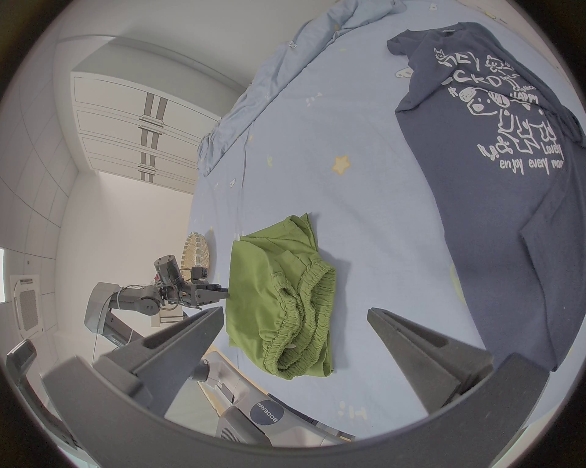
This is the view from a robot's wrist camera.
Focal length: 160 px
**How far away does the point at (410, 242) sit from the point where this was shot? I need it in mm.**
157 millimetres

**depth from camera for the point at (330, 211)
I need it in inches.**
9.6 inches

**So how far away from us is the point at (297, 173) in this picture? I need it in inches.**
12.4 inches

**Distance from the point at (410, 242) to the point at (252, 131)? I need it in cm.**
64.6 centimetres

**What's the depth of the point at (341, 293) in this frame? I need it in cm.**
20.6 centimetres

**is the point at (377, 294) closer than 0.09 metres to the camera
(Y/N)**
N

